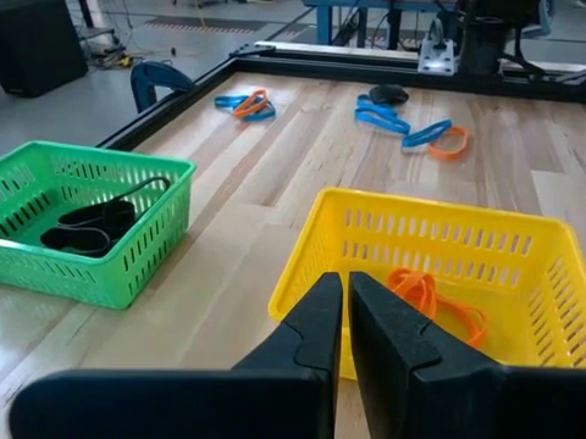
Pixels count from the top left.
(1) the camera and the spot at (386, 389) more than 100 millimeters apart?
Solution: no
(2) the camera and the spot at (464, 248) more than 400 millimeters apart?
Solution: no
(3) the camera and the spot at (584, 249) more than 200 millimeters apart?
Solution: yes
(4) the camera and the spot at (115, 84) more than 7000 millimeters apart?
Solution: no
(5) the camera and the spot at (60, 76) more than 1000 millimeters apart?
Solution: yes
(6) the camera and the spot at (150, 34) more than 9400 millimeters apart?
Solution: no
